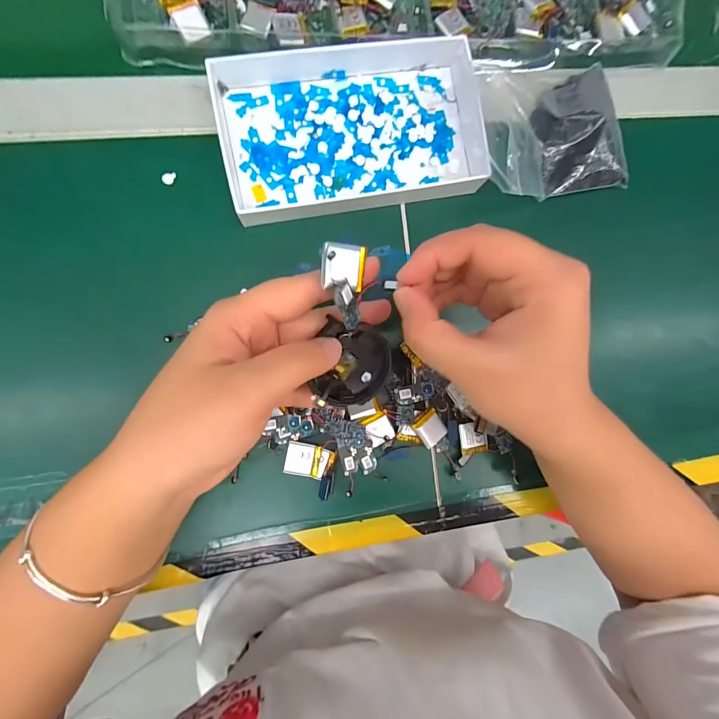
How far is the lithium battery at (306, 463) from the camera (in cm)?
24.6
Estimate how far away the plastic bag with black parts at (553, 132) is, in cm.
26.3
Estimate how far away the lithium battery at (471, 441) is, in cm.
26.2
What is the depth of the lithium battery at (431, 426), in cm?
25.8
